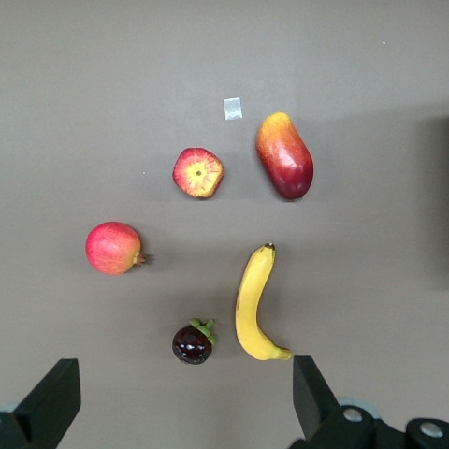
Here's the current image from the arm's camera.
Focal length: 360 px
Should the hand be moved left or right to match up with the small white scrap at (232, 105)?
Right.

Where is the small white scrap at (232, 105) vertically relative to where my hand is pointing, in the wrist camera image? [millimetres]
Up: 208mm.

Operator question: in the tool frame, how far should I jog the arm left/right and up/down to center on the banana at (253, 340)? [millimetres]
Right: 72mm / down: 140mm.

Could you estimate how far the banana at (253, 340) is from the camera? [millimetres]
About 544mm.

